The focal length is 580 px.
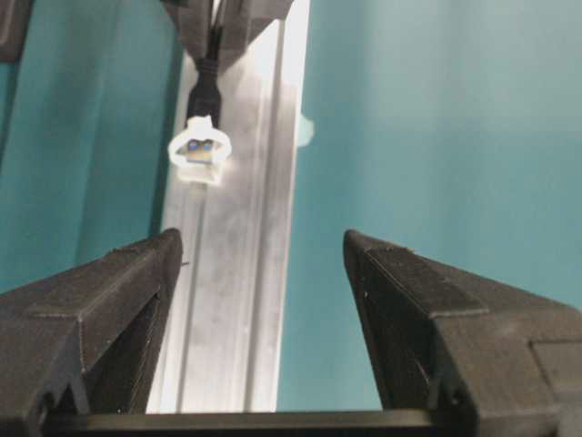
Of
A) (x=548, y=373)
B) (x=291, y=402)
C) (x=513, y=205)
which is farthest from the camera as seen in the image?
(x=513, y=205)

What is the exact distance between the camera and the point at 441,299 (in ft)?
0.31

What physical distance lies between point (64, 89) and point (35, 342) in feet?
0.82

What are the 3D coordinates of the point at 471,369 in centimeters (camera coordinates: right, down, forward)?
(2.5, 2.0, 7.5)

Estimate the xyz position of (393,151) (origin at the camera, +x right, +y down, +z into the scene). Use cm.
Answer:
(6.2, -3.4, 31.3)

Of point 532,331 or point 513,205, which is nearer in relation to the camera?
point 532,331

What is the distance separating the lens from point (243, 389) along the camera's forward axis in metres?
0.27

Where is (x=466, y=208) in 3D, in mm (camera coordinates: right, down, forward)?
(100, -4, 310)

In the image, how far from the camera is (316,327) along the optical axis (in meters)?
0.29

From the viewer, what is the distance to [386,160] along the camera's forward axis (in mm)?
312

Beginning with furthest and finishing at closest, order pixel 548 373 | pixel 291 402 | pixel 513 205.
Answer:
pixel 513 205
pixel 291 402
pixel 548 373

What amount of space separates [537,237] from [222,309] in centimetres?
17.3

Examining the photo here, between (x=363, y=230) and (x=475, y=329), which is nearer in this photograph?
(x=475, y=329)

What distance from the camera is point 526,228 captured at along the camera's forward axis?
1.020ft

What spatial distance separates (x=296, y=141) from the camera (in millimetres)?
296

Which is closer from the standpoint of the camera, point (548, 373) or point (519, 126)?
point (548, 373)

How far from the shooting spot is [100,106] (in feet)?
0.99

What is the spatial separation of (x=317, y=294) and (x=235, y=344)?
0.05 meters

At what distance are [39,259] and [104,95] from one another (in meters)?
0.09

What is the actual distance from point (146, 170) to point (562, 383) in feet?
0.83

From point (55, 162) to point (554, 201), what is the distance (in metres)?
0.27

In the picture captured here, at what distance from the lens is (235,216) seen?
283 millimetres

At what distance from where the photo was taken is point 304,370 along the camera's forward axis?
28.4cm
